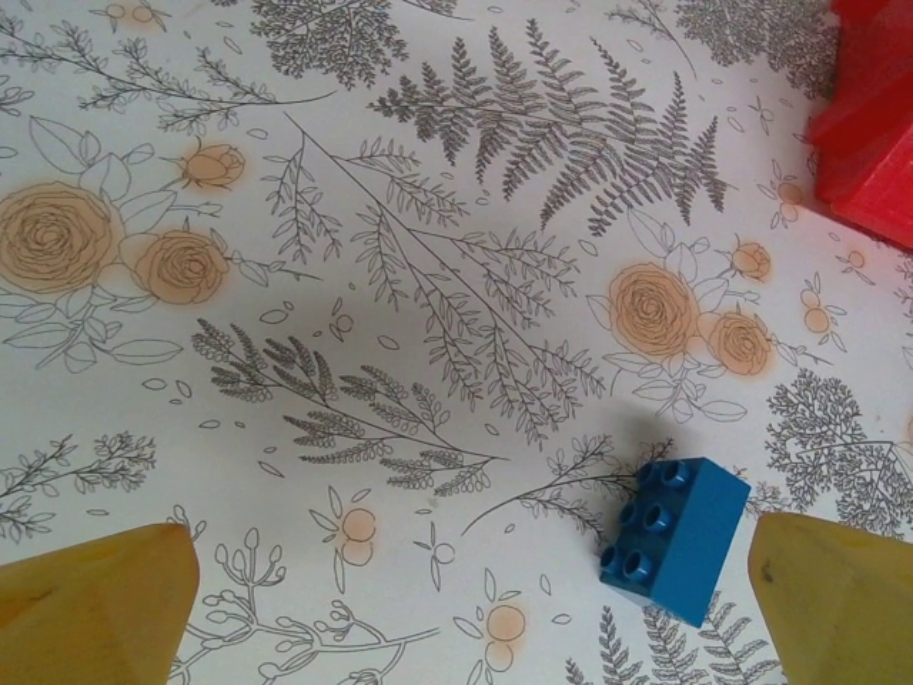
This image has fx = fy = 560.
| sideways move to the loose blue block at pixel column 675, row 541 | right 6.3 centimetres |
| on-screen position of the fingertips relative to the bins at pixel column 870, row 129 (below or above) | below |
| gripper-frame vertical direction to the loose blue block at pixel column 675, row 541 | down |
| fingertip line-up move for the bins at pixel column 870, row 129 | right 17.0 centimetres, then up 5.2 centimetres |
